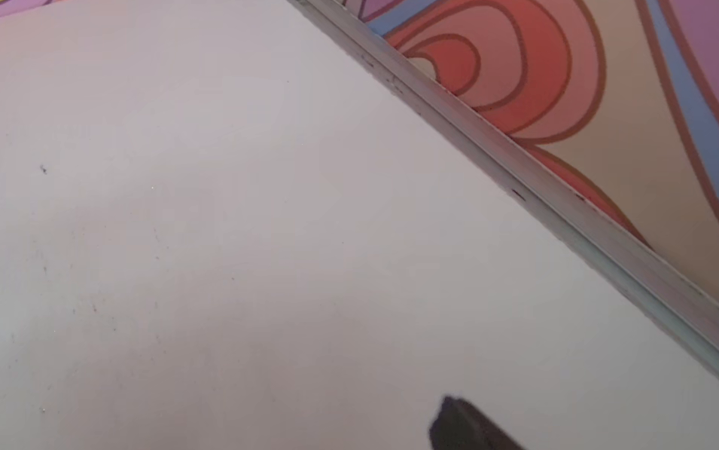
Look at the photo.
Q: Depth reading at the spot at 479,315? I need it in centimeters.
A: 23.2 centimeters
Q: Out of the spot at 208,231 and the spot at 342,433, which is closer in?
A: the spot at 342,433
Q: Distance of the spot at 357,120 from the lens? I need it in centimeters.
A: 29.5 centimeters
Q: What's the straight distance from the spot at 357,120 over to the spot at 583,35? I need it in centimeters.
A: 12.1 centimeters
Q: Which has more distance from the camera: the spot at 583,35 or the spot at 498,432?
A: the spot at 583,35
